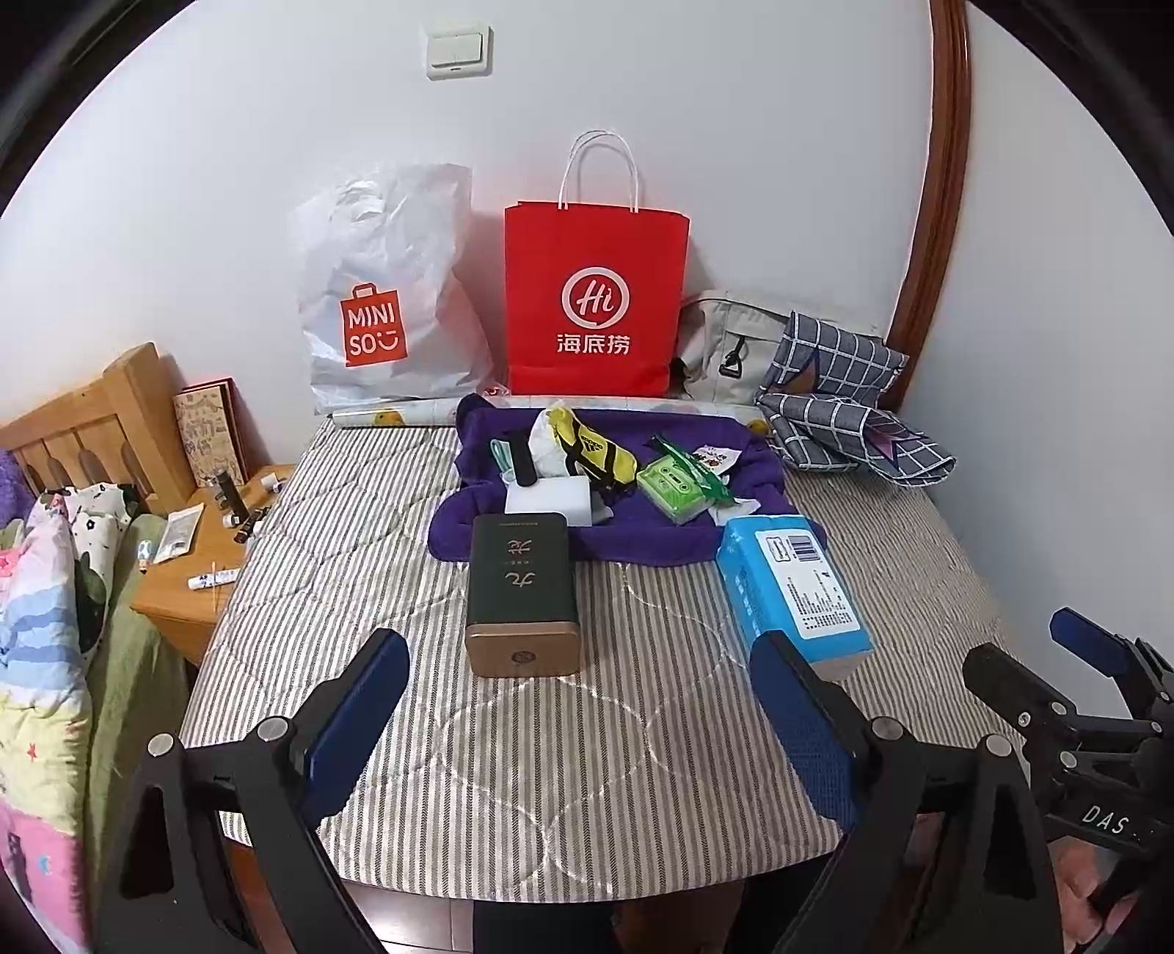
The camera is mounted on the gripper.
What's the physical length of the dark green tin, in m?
0.132 metres
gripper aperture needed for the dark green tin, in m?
0.078 metres
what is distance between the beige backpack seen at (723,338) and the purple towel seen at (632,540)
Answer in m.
0.364 metres
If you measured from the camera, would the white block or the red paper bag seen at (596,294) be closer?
the white block
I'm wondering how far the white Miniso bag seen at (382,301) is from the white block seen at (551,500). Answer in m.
0.318 metres
